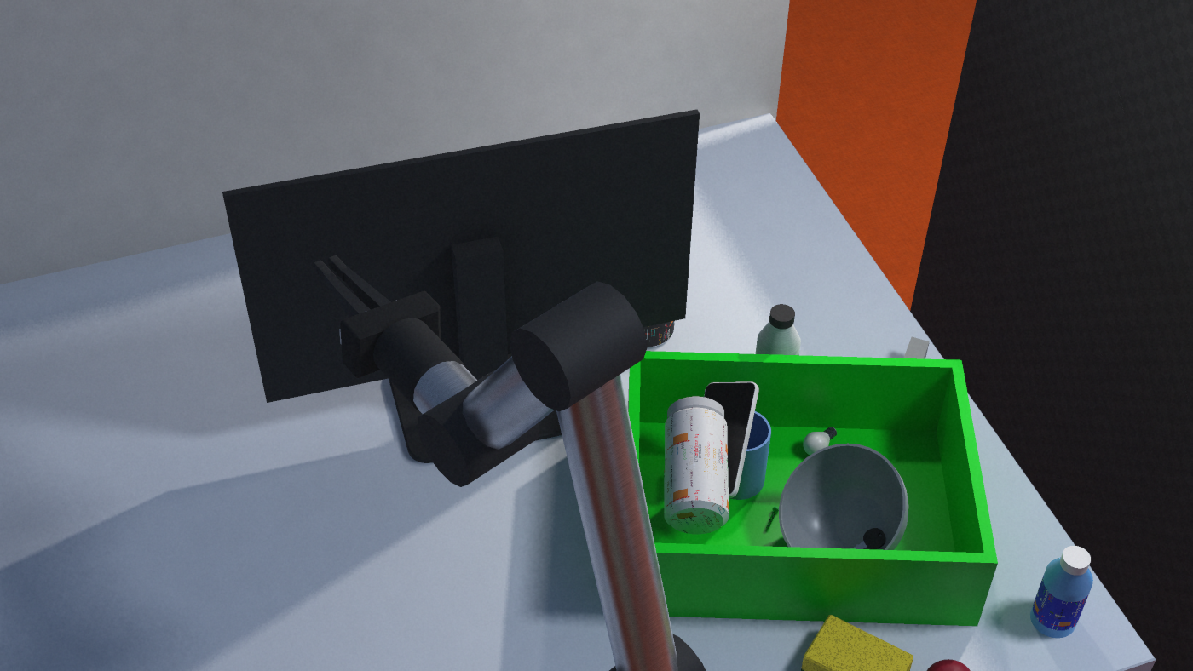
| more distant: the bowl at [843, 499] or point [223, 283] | point [223, 283] |
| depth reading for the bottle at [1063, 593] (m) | 1.71 |
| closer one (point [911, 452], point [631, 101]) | point [911, 452] |
